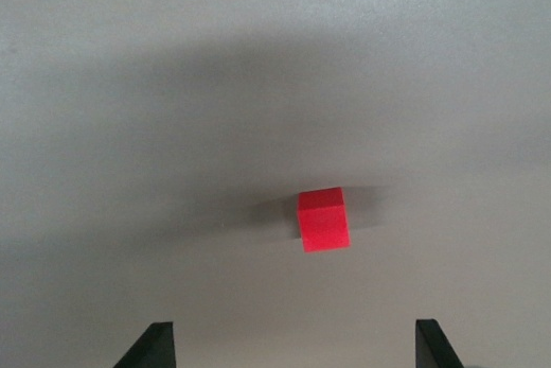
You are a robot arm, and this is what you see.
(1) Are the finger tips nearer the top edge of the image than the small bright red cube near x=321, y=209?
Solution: No
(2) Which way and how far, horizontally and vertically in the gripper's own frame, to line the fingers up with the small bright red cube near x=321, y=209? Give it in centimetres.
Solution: 1.1 cm right / 2.2 cm up
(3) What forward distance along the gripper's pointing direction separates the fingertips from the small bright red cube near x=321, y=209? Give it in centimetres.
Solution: Approximately 13.8 cm
